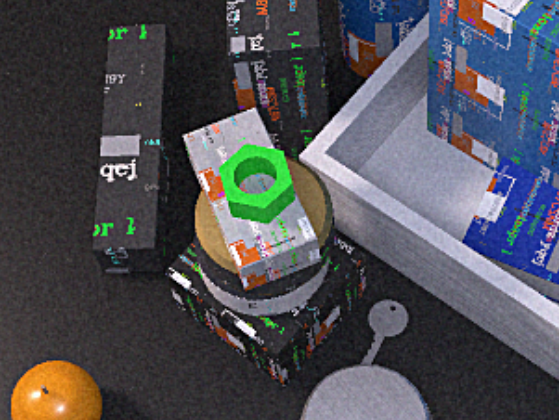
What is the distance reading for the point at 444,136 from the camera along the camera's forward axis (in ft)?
3.149

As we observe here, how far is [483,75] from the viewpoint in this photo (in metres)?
0.858

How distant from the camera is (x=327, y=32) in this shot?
40.25 inches

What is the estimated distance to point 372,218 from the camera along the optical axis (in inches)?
34.78

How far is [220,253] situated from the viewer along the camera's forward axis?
800 mm

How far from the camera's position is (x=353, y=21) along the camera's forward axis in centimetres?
93.7

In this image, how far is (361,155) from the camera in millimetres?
947

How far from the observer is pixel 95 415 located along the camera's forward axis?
85.8 cm
